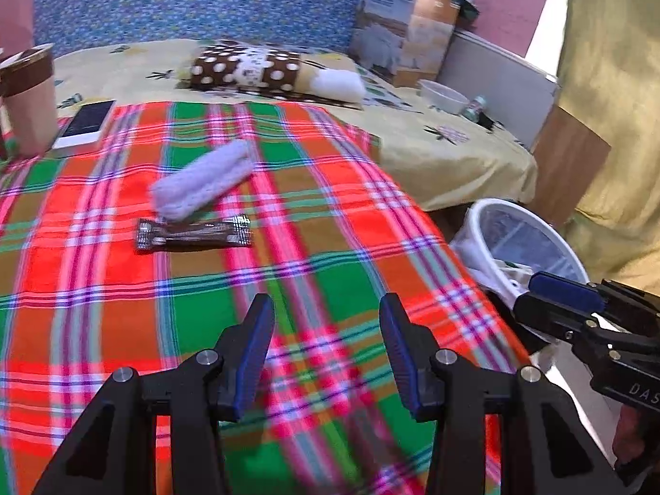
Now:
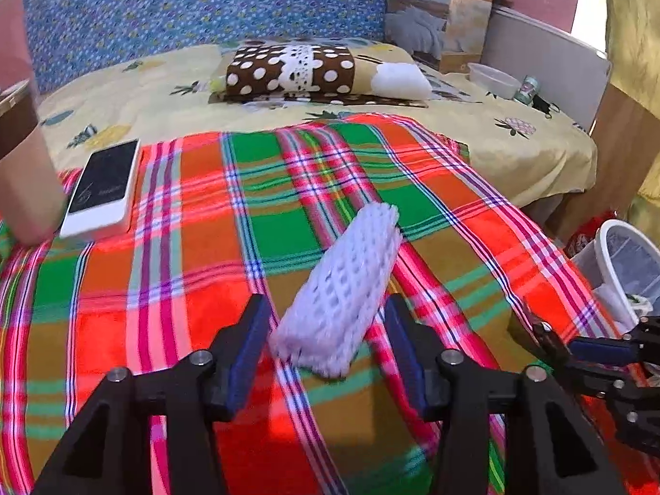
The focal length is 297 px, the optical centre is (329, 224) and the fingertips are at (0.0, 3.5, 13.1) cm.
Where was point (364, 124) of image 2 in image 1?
[273, 105]
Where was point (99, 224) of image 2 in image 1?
[81, 143]
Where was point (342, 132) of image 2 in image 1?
[252, 107]
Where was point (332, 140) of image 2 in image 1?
[241, 111]
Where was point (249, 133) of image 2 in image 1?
[189, 103]
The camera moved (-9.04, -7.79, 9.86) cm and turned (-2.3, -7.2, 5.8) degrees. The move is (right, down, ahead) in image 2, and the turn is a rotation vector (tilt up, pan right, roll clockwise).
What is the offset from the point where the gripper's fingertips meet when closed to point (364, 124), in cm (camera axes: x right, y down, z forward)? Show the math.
Match in image 1: (273, 105)
Lens distortion: too large to triangulate
Depth by eye ≈ 31.9 cm
Right of the camera ≈ 3.9 cm
Down from the camera ≈ -11.3 cm
Offset = (right, down, depth) - fingertips = (3.9, -11.3, 31.9) - (0.0, 3.5, 13.1) = (3.9, -14.8, 18.8) cm
If I closed now, would that point be between the fingertips? no
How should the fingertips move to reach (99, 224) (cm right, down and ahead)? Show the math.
Match in image 1: (81, 143)
Lens distortion: too large to triangulate
Depth by eye ≈ 18.0 cm
Right of the camera ≈ -18.0 cm
Down from the camera ≈ 0.0 cm
Offset = (right, down, depth) - fingertips = (-18.0, 0.0, 18.0) - (0.0, 3.5, 13.1) = (-18.0, -3.5, 4.9) cm
If I closed now, would that point be between the fingertips? no
